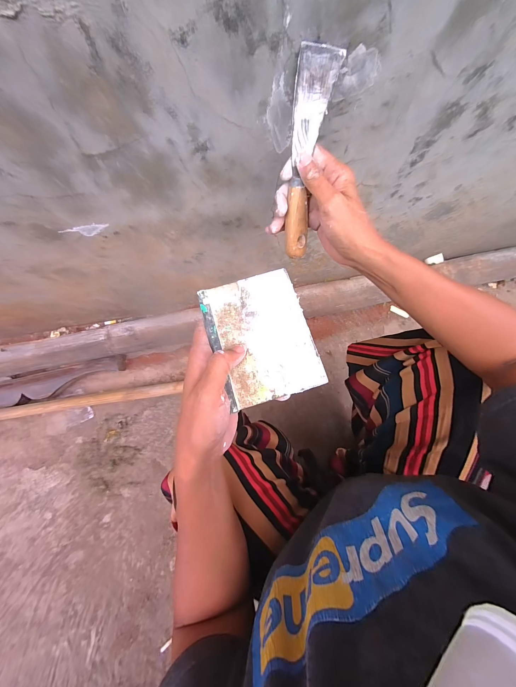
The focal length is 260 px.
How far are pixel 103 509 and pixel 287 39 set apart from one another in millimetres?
819

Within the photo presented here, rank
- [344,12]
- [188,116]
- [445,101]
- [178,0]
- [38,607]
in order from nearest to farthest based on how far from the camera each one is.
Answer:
1. [178,0]
2. [344,12]
3. [188,116]
4. [445,101]
5. [38,607]

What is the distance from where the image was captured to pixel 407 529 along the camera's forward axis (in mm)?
217

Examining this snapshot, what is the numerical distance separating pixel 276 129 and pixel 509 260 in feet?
2.51

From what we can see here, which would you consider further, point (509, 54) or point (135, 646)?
point (135, 646)

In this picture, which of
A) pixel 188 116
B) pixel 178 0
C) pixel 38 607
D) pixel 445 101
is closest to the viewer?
pixel 178 0

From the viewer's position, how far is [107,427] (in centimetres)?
62.5

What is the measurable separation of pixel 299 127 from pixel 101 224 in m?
0.25

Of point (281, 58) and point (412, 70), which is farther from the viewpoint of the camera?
point (412, 70)

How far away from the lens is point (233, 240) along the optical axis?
42.0 cm

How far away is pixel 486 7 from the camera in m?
0.20

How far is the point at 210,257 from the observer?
0.45m

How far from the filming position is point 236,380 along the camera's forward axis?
226mm

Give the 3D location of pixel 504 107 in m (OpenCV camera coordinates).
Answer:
(0.271, -0.259, 0.287)

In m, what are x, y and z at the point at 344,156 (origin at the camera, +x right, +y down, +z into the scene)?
(0.100, -0.217, 0.303)

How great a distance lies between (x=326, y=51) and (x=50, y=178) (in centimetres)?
26.8

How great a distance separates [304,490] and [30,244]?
0.50 m

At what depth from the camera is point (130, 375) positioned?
673mm

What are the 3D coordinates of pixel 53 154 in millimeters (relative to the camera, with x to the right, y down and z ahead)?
(-182, -169, 233)

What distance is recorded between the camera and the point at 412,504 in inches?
8.65

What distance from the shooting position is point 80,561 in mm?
571

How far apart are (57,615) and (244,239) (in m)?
0.84

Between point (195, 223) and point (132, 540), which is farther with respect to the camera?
point (132, 540)
